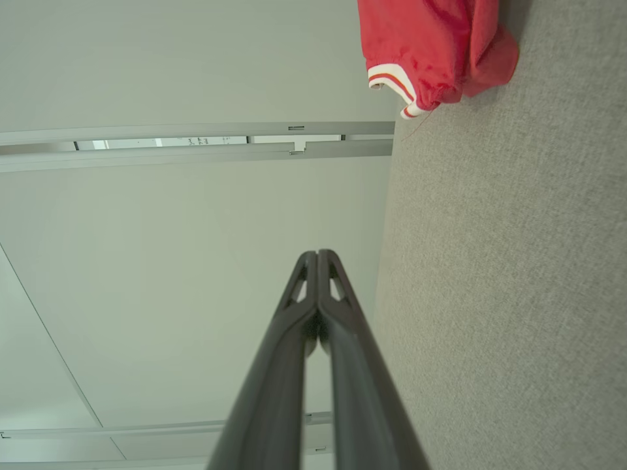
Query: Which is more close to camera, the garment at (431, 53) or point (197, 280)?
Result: the garment at (431, 53)
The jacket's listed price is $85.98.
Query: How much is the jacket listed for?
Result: The jacket is listed at $85.98.
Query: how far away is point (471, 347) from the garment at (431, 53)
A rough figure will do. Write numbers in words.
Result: twenty centimetres
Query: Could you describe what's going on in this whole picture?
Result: A closed grey gripper points toward a textured grey fabric surface, where a piece of red clothing with a striped edge lies near the top. To the left are large pale panels separated by metallic-looking strips, and the view appears turned on its side.
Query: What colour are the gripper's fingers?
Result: The gripper's fingers are dark grey.
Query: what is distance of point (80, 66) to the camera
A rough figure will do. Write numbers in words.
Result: sixty centimetres
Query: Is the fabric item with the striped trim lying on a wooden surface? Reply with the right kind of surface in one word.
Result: Fabric
